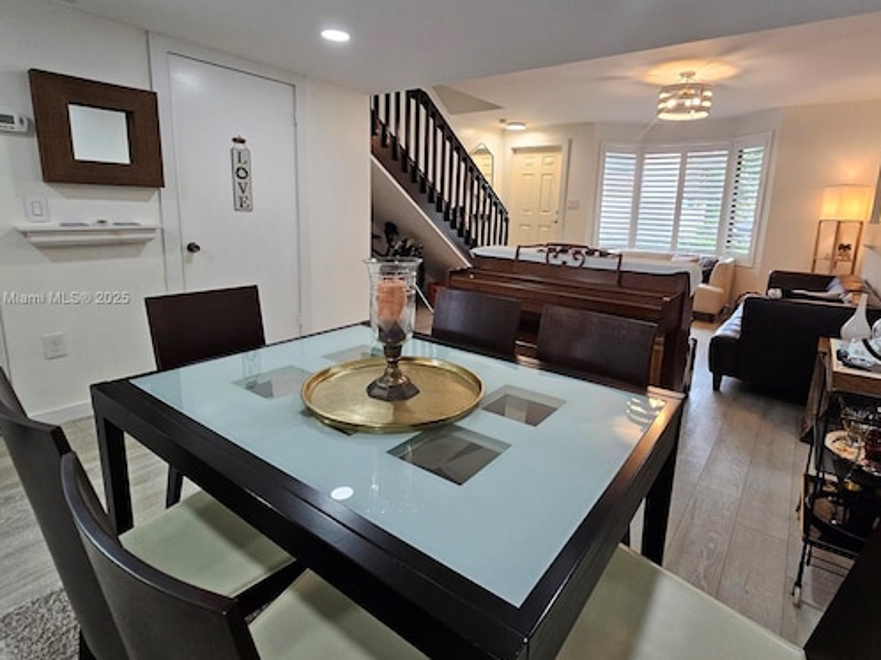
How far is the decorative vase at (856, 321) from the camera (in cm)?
223.6
